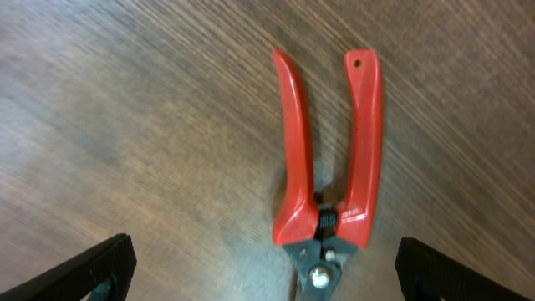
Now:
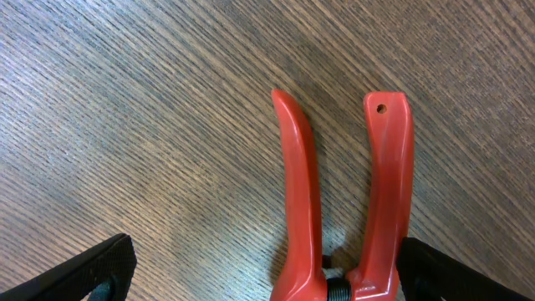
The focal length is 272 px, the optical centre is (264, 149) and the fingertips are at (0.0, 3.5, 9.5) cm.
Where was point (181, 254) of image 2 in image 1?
[200, 196]
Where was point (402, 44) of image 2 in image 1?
[369, 13]
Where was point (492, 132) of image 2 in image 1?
[445, 83]
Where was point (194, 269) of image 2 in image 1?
[210, 208]
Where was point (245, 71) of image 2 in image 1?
[246, 40]
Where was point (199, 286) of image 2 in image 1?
[215, 223]
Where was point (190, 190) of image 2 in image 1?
[204, 141]
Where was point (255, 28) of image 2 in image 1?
[252, 4]
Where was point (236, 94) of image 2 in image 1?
[239, 59]
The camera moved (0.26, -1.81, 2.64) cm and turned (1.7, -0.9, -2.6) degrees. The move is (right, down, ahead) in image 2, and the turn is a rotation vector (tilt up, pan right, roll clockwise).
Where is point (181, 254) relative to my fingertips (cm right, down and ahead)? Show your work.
Same point in image 1: (200, 196)
Lens distortion: small
Without the rotation = (200, 196) rotated by (-1.7, 0.9, 2.6) degrees = (202, 201)
Parallax in y = 201 − 254 = -53 px
Pixels from centre = 201 − 149 = 52 px
Depth = (focal length × move down − pixels from centre × move ahead) ÷ parallax = (272 × (-1.81) − 52 × 2.64) ÷ (-53) = (-492.32 − 137.28) ÷ (-53) = -629.6 ÷ (-53) = 11.9 cm
Right of the camera = (x − centre x) × depth ÷ focal length = (181 − 264) × 11.9 ÷ 272 = -3.6 cm
Down from the camera = (y − centre y) × depth ÷ focal length = (254 − 149) × 11.9 ÷ 272 = 4.6 cm
From the fingertips = (right, down, depth) − fingertips = (-3.6, 4.6, 11.9) − (0.0, 3.5, 9.5) = (-3.6, 1.1, 2.4) cm
If I closed now, would that point be between the fingertips? no
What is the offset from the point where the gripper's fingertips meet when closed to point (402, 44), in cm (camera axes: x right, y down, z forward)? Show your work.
Same point in image 1: (369, 13)
Lens distortion: small
Without the rotation = (369, 13) rotated by (-1.7, 0.9, 2.6) degrees = (378, 27)
Parallax in x = 378 − 402 = -24 px
Pixels from centre = 378 − 264 = 114 px
Depth = (focal length × move right − pixels from centre × move ahead) ÷ parallax = (272 × 0.26 − 114 × 2.64) ÷ (-24) = (70.72 − 300.96) ÷ (-24) = -230.24 ÷ (-24) = 9.6 cm
Right of the camera = (x − centre x) × depth ÷ focal length = (402 − 264) × 9.6 ÷ 272 = 4.9 cm
Down from the camera = (y − centre y) × depth ÷ focal length = (44 − 149) × 9.6 ÷ 272 = -3.7 cm
From the fingertips = (right, down, depth) − fingertips = (4.9, -3.7, 9.6) − (0.0, 3.5, 9.5) = (4.9, -7.2, 0.1) cm
If I closed now, would that point be between the fingertips? no
